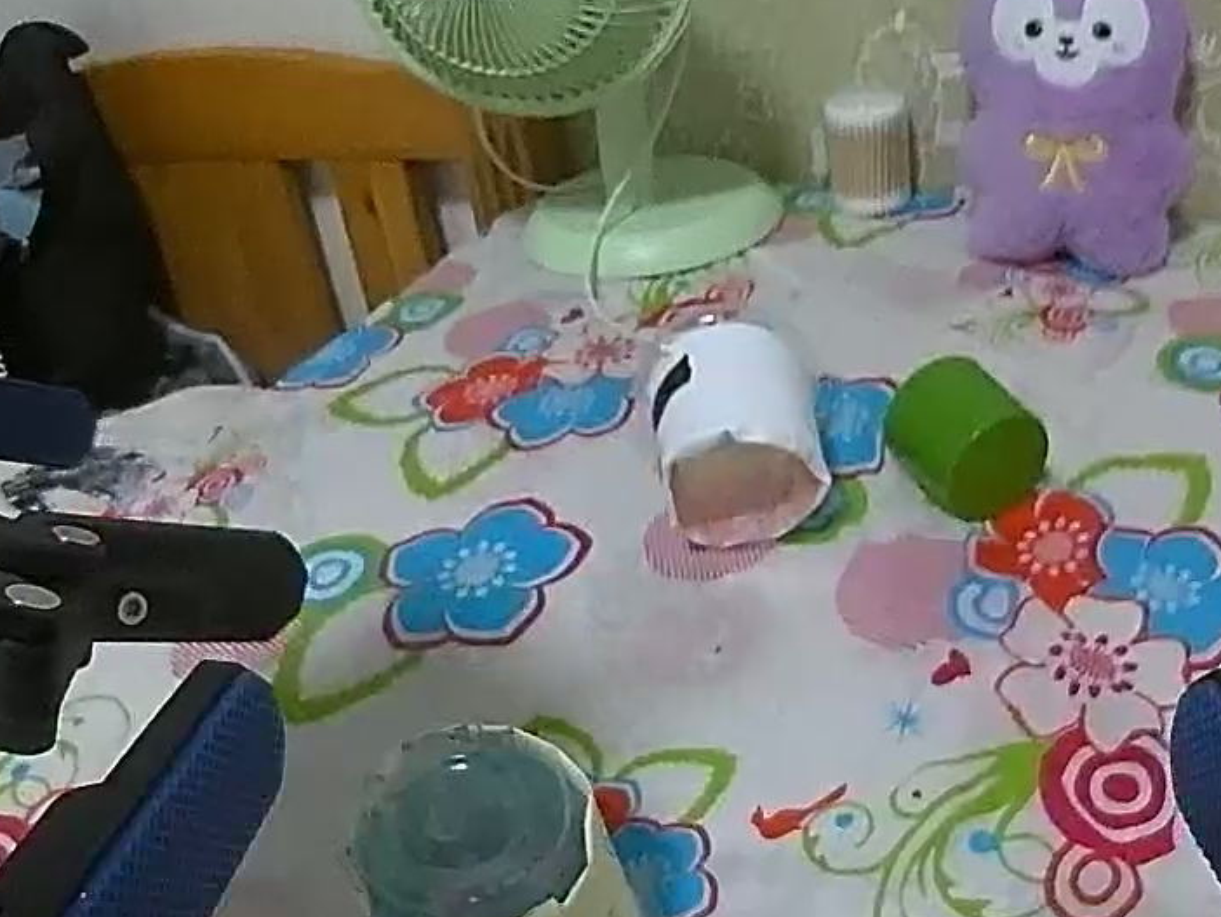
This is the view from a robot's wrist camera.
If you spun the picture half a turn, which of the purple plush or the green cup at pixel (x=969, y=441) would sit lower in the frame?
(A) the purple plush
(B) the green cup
A

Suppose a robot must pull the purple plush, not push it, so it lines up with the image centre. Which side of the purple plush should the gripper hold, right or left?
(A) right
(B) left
B

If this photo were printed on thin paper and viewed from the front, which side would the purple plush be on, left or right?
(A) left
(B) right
B

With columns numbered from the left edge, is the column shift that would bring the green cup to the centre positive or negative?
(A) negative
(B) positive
A

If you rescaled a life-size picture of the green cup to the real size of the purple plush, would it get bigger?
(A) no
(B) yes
B

